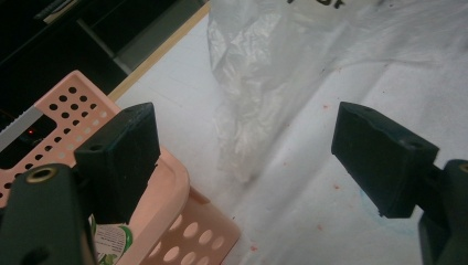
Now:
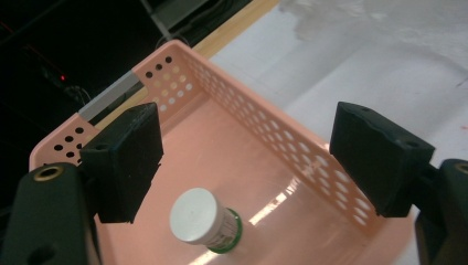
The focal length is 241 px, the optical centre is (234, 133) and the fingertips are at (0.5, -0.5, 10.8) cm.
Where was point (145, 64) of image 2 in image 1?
[47, 96]
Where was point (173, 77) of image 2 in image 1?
[82, 107]
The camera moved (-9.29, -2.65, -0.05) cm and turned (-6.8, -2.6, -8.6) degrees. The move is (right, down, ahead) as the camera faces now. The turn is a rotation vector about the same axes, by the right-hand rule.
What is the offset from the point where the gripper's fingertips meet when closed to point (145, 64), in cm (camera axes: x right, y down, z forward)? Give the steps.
In image 1: (47, 96)
Lens distortion: small
With the camera's turn undone = (47, 96) rotated by (6.8, 2.6, 8.6) degrees = (68, 41)
Shift in x = 68 - 145 = -77 px
Pixels from centre = 68 - 234 = -166 px
Depth = (focal length * move right - pixels from centre * move ahead) / shift = (241 * (-9.29) - (-166) * (-0.05)) / (-77) = (-2238.89 - 8.3) / (-77) = -2247.19 / (-77) = 29.2 cm
Right of the camera = (x - centre x) * depth / focal length = (145 - 234) * 29.2 / 241 = -10.8 cm
Down from the camera = (y - centre y) * depth / focal length = (64 - 133) * 29.2 / 241 = -8.4 cm
From the fingertips = (right, down, depth) - fingertips = (-10.8, -8.4, 29.2) - (0.5, -0.5, 10.8) = (-11.3, -7.9, 18.4) cm
Is that point where the fingertips would close? no
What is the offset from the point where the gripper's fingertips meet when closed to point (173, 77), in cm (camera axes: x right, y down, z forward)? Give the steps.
In image 1: (82, 107)
Lens distortion: small
With the camera's turn undone = (82, 107) rotated by (6.8, 2.6, 8.6) degrees = (101, 57)
Shift in x = 101 - 173 = -72 px
Pixels from centre = 101 - 234 = -133 px
Depth = (focal length * move right - pixels from centre * move ahead) / shift = (241 * (-9.29) - (-133) * (-0.05)) / (-72) = (-2238.89 - 6.65) / (-72) = -2245.54 / (-72) = 31.2 cm
Right of the camera = (x - centre x) * depth / focal length = (173 - 234) * 31.2 / 241 = -7.9 cm
Down from the camera = (y - centre y) * depth / focal length = (77 - 133) * 31.2 / 241 = -7.2 cm
From the fingertips = (right, down, depth) - fingertips = (-7.9, -7.2, 31.2) - (0.5, -0.5, 10.8) = (-8.4, -6.7, 20.4) cm
Is that point where the fingertips would close? no
